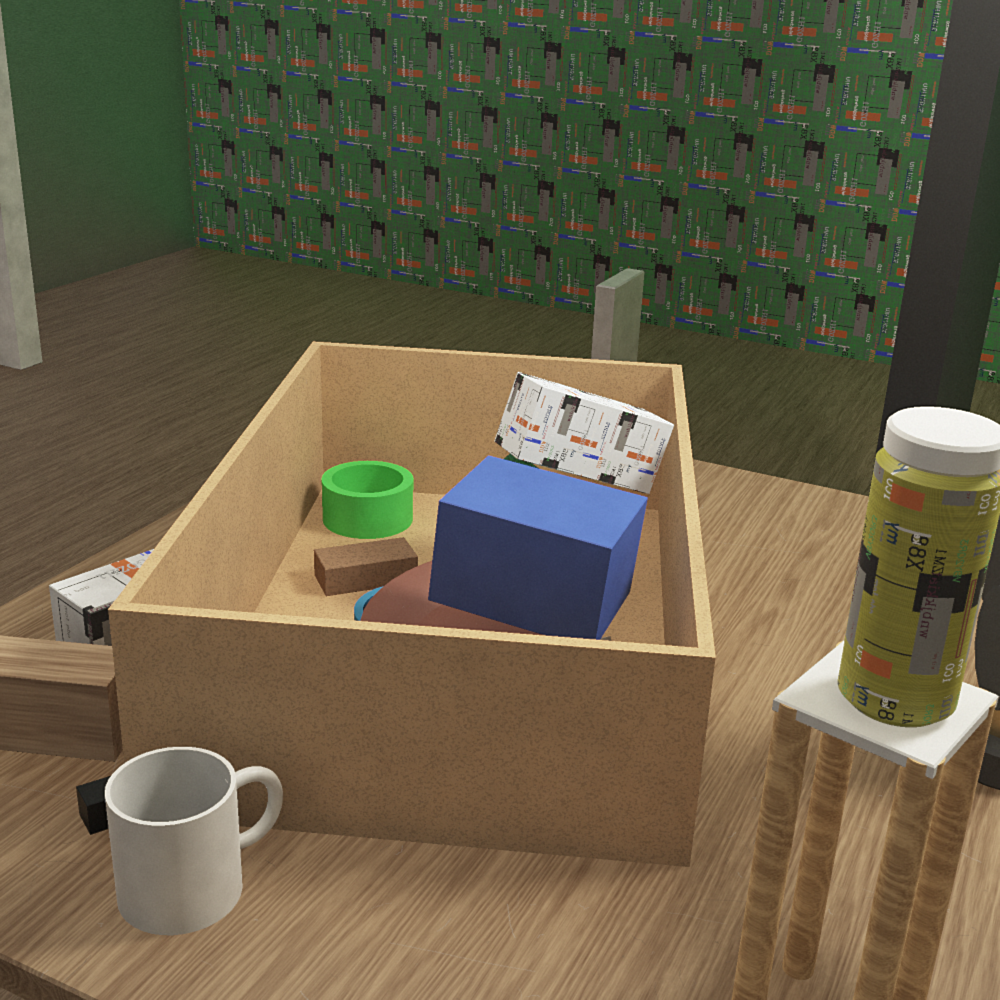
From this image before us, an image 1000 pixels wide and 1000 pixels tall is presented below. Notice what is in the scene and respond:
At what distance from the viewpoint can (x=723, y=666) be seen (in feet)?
3.705

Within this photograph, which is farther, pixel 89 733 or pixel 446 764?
pixel 89 733

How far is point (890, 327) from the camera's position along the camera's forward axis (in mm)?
4124

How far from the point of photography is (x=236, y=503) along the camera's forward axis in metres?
1.095

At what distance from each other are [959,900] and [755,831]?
14.3 centimetres

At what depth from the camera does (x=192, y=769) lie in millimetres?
850

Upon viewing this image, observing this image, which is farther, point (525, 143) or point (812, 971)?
point (525, 143)

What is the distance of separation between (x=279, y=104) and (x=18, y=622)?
13.350 feet

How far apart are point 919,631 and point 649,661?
241 millimetres

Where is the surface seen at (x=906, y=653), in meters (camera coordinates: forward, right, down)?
(0.614, 0.196, 0.074)

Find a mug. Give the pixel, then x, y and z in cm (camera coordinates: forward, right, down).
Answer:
(184, 854), at (78.6, -19.5, 21.9)

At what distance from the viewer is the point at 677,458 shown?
1.160 metres

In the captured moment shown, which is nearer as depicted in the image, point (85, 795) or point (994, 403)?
point (85, 795)

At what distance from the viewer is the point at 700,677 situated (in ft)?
2.700

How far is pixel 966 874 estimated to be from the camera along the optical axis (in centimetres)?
89.0

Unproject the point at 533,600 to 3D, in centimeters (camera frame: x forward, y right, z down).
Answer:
(95.2, 2.5, 7.5)

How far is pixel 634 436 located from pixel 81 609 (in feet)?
1.657

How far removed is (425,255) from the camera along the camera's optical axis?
4811mm
